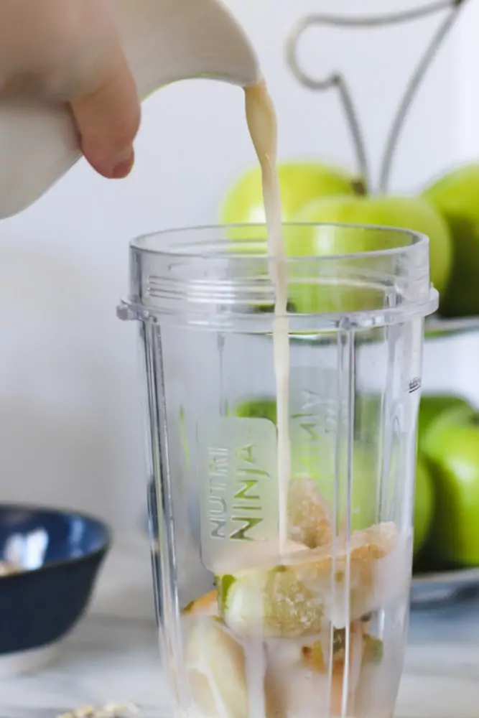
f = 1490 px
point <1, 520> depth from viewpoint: 62.4 centimeters
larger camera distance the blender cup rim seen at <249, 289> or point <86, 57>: the blender cup rim seen at <249, 289>
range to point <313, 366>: 49.6 centimeters
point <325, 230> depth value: 51.6 centimeters
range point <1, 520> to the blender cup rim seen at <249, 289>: 21.3 centimeters
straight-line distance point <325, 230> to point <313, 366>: 5.2 centimeters
